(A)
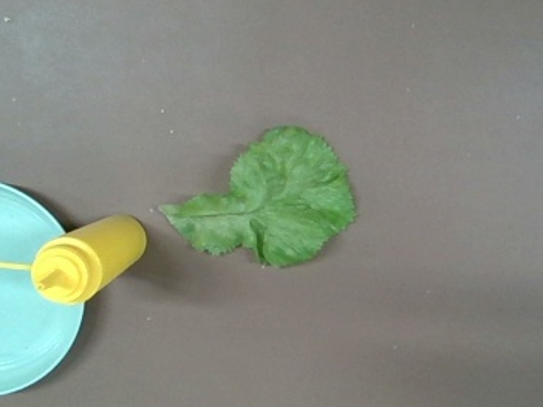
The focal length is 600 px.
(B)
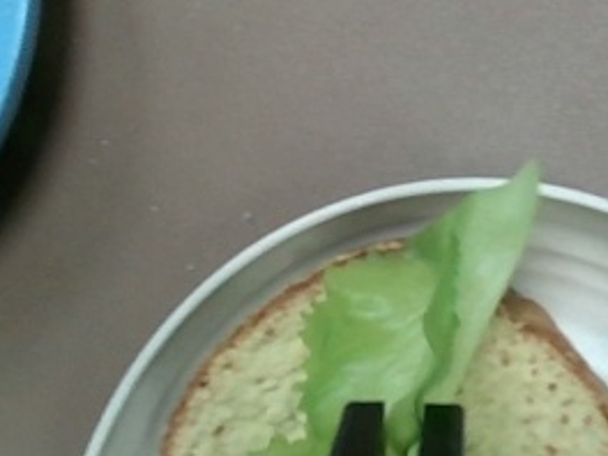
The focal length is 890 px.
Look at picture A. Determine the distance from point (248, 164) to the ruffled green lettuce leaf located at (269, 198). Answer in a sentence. My estimate is 3.6 cm.
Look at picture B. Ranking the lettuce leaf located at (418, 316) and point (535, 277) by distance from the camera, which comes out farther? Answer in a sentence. Point (535, 277) is deeper.
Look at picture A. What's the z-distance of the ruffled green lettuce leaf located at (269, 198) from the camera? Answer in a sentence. It's about 53.9 cm away.
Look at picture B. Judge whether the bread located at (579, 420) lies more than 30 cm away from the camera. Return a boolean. False
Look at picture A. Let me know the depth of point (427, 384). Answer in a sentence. The depth is 55.8 cm.
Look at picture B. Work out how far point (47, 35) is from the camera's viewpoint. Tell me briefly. Maybe 29.7 cm.
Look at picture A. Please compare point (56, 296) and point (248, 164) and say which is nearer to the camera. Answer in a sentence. Point (56, 296) is closest.
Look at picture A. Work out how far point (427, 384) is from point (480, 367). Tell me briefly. Around 5.3 cm.
